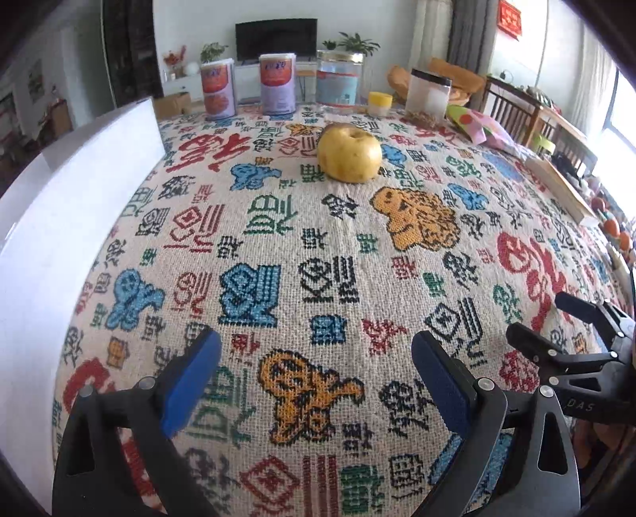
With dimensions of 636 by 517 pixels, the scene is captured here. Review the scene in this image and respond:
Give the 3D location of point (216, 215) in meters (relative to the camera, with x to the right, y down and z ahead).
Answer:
(-0.092, -0.045, 0.214)

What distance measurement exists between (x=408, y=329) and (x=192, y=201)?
231 millimetres

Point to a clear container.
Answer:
[429,95]

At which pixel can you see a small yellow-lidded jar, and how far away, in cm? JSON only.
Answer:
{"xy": [379, 103], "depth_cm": 38.2}

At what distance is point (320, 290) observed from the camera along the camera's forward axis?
0.168 m

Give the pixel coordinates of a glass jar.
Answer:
(340, 82)

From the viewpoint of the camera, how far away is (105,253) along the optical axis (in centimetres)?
18.1

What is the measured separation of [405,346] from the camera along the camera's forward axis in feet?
0.469

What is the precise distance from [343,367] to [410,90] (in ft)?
1.635

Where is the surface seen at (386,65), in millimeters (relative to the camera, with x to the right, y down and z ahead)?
(796, -2179, 1973)

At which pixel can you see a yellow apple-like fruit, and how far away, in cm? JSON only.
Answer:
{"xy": [348, 153], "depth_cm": 21.4}

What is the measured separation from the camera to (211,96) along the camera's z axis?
34.4cm

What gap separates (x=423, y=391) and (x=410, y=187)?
0.212 m

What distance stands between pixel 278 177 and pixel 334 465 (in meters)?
0.258

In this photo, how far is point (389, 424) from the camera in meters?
0.112

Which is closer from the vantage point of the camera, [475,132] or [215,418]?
[215,418]

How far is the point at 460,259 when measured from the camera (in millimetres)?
190

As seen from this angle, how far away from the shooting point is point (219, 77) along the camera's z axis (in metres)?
0.318

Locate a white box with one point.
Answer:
(60,222)

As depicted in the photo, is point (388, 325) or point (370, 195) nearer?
point (388, 325)

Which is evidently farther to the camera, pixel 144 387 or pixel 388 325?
pixel 388 325

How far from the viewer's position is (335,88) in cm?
35.8
